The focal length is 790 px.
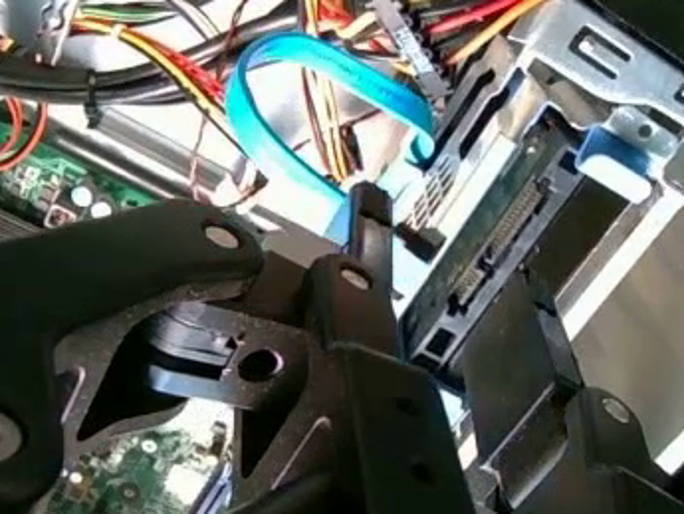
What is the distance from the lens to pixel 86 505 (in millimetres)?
402

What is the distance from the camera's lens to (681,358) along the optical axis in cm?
23.6

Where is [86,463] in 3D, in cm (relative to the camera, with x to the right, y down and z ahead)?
(-12.7, 10.3, 39.1)

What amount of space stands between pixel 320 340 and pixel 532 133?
0.093m

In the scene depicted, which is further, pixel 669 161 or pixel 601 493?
pixel 669 161

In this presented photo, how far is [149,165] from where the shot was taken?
0.333 metres

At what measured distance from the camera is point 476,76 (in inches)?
9.55

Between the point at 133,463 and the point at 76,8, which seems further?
the point at 133,463

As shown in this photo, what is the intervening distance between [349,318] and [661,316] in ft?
0.621

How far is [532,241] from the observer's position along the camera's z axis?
18.4 cm

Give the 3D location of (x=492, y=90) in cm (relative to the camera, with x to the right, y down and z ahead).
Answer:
(4.2, -4.6, 22.0)

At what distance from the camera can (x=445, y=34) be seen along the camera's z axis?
14.9 cm

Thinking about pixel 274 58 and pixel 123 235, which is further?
pixel 274 58

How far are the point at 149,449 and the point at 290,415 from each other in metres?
0.296

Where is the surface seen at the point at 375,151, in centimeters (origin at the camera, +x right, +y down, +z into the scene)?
(1.4, -4.2, 32.0)

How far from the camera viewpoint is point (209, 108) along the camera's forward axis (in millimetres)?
251

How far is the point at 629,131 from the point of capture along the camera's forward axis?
166 mm

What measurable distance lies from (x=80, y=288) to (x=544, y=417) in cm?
7.7

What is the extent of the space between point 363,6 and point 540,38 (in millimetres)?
34

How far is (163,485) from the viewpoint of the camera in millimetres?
396

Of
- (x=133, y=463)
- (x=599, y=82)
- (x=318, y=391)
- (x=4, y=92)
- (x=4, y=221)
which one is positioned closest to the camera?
(x=318, y=391)

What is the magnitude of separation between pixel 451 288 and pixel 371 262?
0.068 m

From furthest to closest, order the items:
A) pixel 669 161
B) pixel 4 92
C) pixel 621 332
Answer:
pixel 621 332 → pixel 4 92 → pixel 669 161
